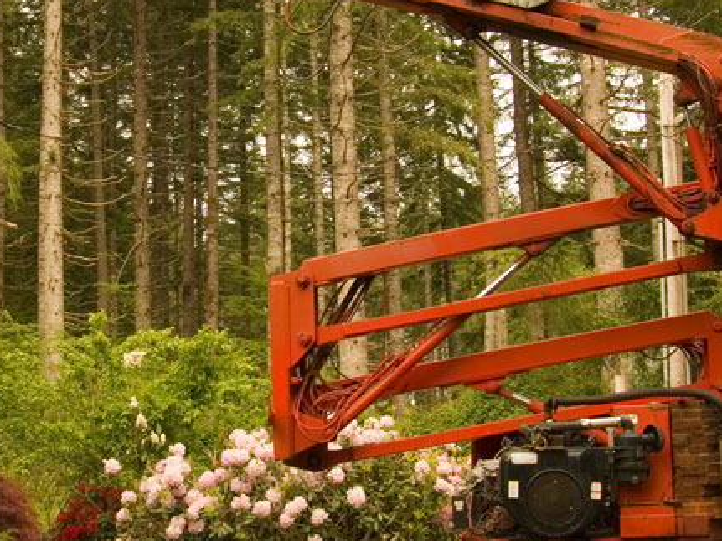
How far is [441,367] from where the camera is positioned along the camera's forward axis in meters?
8.36

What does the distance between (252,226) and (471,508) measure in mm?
29246

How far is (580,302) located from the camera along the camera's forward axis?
20.7m

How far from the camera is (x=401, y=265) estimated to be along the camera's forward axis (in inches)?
317

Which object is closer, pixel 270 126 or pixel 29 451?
pixel 29 451

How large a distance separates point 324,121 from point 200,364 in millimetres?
14696

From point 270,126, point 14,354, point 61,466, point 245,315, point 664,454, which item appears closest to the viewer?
point 664,454

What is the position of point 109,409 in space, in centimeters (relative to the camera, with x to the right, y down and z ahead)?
(-248, 137, 1330)

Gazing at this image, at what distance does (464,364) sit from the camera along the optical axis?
8.30m

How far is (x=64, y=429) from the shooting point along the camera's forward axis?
13.7m

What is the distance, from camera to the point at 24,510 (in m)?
9.24

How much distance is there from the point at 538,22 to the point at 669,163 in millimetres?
2033

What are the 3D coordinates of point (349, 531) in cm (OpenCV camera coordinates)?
(-12, 226, 1189)

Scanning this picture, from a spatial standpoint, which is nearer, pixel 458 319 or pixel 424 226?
pixel 458 319

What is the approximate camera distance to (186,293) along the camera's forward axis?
32.3 m

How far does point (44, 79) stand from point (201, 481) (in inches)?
484

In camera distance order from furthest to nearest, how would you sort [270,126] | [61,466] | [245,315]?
1. [245,315]
2. [270,126]
3. [61,466]

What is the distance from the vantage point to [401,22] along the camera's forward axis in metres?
25.7

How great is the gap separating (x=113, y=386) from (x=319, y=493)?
3484 mm

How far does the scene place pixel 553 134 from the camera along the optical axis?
34656mm

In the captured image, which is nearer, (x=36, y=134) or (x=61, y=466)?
(x=61, y=466)

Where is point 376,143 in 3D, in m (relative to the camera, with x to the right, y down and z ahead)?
(0.34, -3.20, 34.56)

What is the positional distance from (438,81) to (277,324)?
1699 cm
